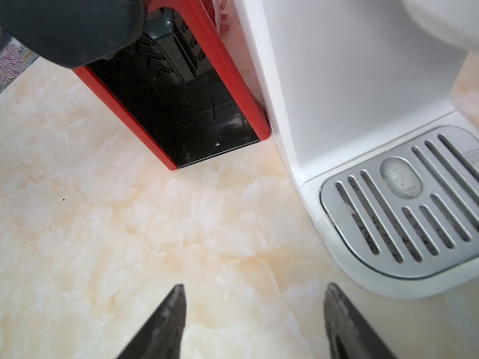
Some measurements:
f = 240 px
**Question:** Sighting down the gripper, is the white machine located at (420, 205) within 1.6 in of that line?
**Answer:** no

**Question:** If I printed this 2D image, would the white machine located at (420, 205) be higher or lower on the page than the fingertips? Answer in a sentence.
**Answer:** In the 2D image, the white machine located at (420, 205) appears higher than the fingertips.

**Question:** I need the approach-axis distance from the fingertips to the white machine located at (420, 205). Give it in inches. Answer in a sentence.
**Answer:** Looking down the gripper's axis, the fingertips are behind the white machine located at (420, 205) by 2.3 in.

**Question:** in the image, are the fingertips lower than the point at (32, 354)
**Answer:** No.

